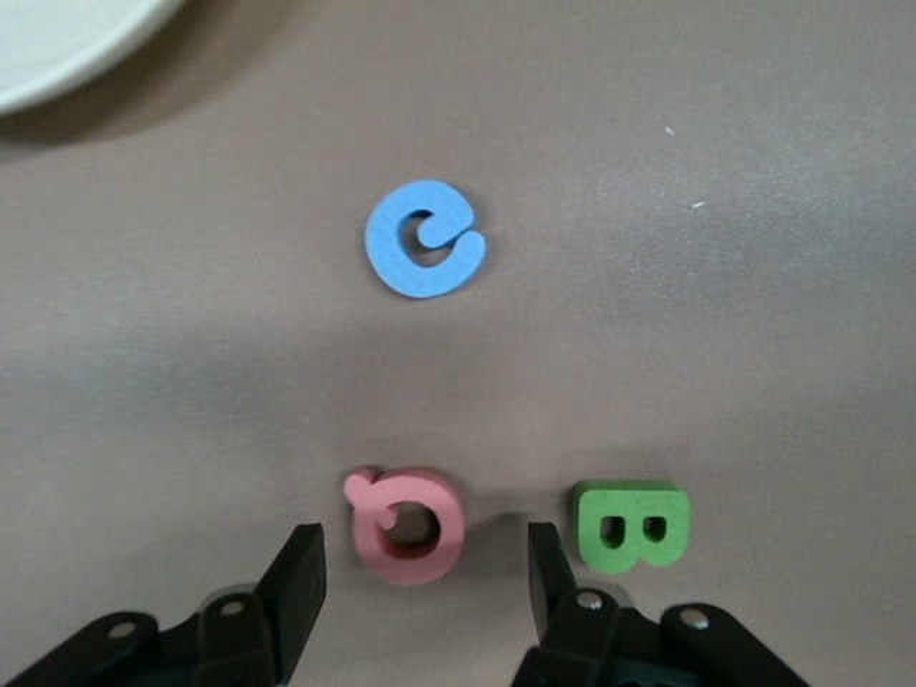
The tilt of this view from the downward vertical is 5°.
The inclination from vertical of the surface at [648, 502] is 83°.
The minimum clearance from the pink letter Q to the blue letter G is 0.049 metres.
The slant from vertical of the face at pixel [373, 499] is 88°.
